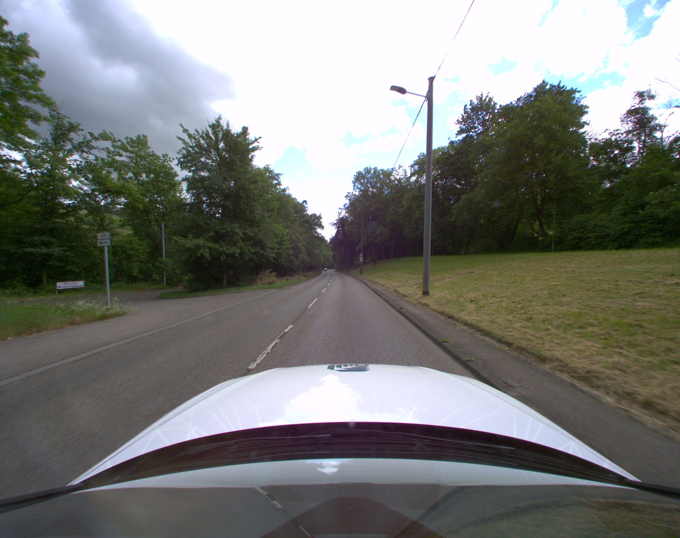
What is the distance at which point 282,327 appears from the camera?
6619 millimetres

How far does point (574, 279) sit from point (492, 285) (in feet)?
8.32

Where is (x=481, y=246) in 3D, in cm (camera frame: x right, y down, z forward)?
(1832, -282, 3420)

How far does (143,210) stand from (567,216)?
49146mm

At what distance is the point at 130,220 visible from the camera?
33.0m

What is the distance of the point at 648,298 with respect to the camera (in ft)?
18.1

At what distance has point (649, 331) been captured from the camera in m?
4.06

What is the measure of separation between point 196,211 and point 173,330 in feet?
45.5

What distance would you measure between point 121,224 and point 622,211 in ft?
163

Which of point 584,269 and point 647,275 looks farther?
point 584,269

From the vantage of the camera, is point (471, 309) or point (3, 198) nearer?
point (471, 309)

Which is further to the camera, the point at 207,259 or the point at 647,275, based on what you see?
the point at 207,259

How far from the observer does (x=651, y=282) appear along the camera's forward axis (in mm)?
6667

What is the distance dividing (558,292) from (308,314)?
759 cm

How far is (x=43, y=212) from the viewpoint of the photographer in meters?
28.8

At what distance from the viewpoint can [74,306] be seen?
8.96m

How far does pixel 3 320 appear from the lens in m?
6.41

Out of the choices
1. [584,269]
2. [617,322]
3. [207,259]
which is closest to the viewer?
[617,322]

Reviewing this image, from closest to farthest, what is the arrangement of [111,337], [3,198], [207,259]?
[111,337] → [207,259] → [3,198]

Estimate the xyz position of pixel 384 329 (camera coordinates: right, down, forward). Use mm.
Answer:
(1007, 1533, 6375)

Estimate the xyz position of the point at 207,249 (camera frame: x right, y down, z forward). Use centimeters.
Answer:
(-942, -121, 1740)

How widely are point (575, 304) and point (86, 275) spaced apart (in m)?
40.1

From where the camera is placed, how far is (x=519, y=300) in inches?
297
